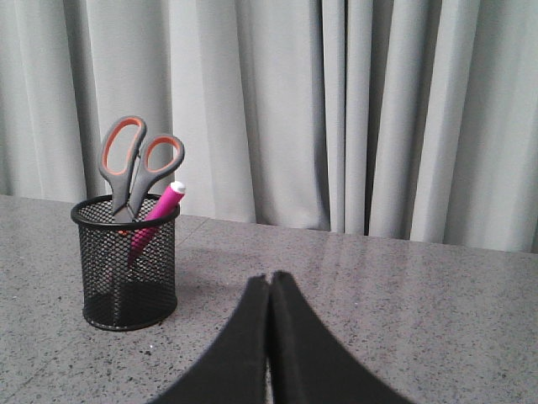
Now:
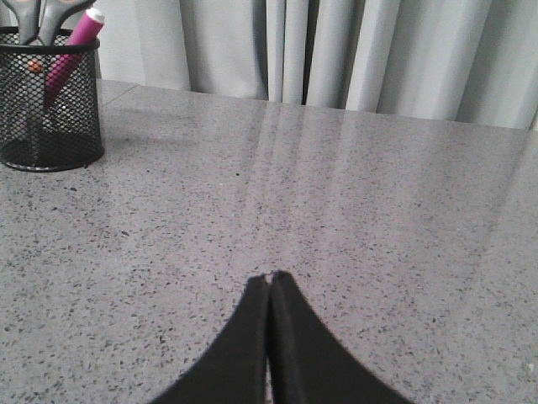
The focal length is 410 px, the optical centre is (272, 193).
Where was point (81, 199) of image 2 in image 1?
[154, 367]
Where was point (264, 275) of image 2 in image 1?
on the gripper
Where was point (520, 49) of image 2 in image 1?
out of view
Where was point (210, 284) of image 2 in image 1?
out of view
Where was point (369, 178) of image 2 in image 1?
[444, 335]
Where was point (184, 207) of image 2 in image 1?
hidden
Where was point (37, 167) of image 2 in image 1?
[117, 327]
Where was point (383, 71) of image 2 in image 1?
[447, 202]
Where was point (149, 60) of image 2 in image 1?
[219, 196]
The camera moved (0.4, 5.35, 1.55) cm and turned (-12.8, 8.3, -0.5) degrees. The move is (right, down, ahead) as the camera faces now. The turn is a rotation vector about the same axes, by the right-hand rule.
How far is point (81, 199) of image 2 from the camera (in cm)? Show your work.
Same point in image 1: (154, 367)
Lens distortion: small
Without the rotation = (154, 367) rotated by (12.8, -8.3, 0.5) degrees = (96, 271)
Shift in y = 271 - 199 = 72 px
Pixels from centre = 271 - 193 = 78 px
Depth = (focal length * move down - pixels from centre * move ahead) / shift = (410 * 5.35 - 78 * 1.55) / 72 = (2193.5 - 120.9) / 72 = 2072.6 / 72 = 28.8 cm
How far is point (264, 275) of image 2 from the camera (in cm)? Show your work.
Same point in image 1: it moves with the camera, so can't triangulate
Estimated depth ≈ 24.2 cm
